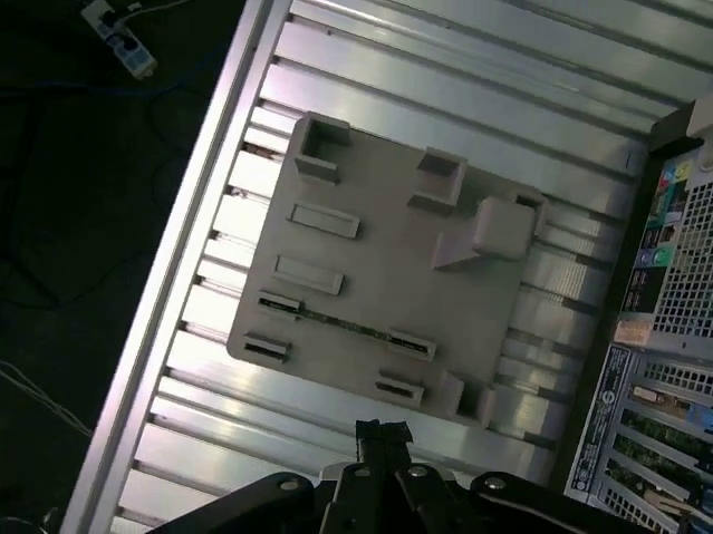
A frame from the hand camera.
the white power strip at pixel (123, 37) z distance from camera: 117.8 centimeters.
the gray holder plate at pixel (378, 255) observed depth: 36.4 centimeters.
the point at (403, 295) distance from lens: 36.4 centimeters.
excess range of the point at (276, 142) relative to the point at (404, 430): 22.3 centimeters.
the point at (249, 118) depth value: 37.7 centimeters.
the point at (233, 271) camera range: 36.8 centimeters.
